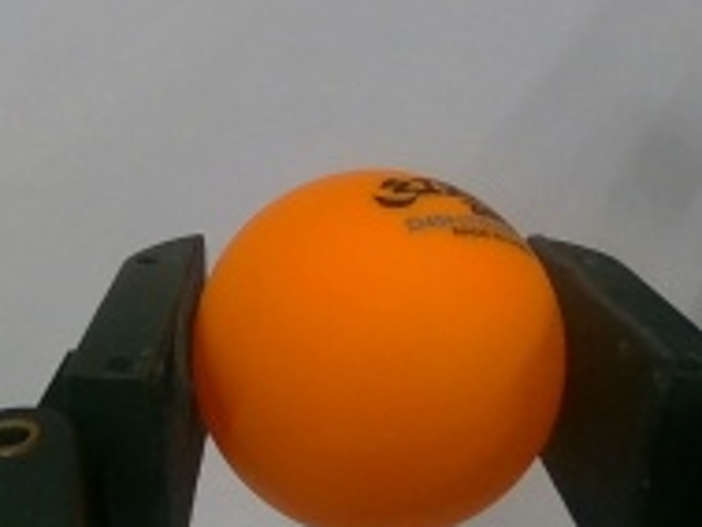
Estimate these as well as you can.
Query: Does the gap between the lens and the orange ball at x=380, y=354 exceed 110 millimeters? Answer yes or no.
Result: No
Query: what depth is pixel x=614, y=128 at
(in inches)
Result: It's about 12.5 inches away.
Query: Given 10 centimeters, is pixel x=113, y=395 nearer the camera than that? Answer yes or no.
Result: Yes
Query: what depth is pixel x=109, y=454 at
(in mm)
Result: It's 73 millimeters away.
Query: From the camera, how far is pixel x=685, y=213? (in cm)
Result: That's 30.7 centimeters.
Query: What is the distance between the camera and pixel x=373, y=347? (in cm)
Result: Somewhere near 7.8 centimeters.
